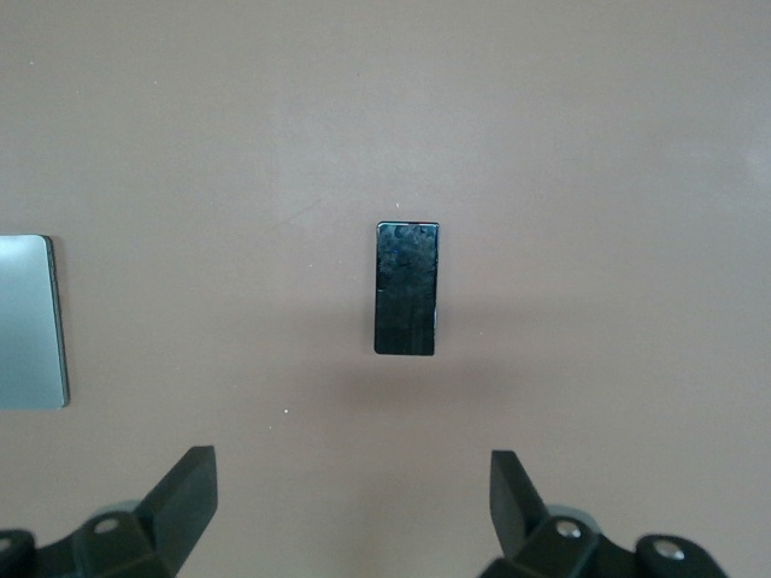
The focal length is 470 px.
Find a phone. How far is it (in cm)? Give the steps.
Pixel: (407, 246)
Edge pixels: (404, 354), (408, 222)
Size in the image = sqrt((408 - 404)^2 + (354 - 222)^2) = 132 px
Actual size ≈ 15.5 cm
Distance = focal length * actual size / size in the image = 470 * 15.5 / 132 = 55.2 cm
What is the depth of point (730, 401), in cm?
56.7
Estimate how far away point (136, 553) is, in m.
0.100
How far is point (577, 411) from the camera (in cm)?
56.9
